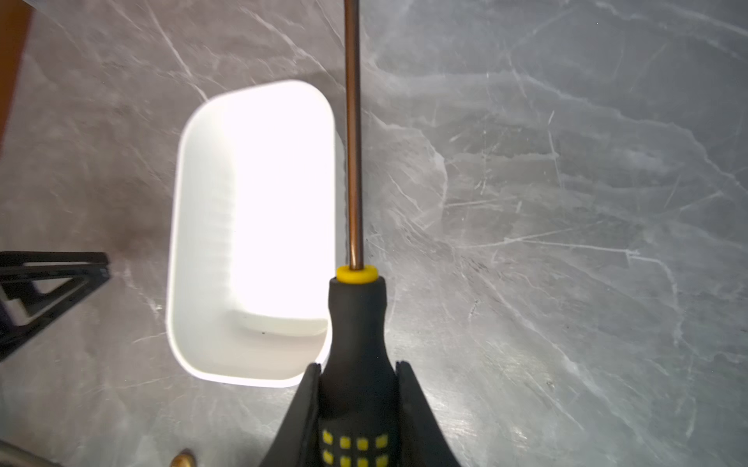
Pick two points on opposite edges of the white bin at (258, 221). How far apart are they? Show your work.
True size ≈ 24.5 cm
Edges: (247, 385), (268, 84)
Size in the image = √((268 - 247)² + (385 - 84)²) = 302 px
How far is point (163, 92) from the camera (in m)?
0.369
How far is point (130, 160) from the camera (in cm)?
36.9
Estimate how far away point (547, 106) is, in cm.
24.3
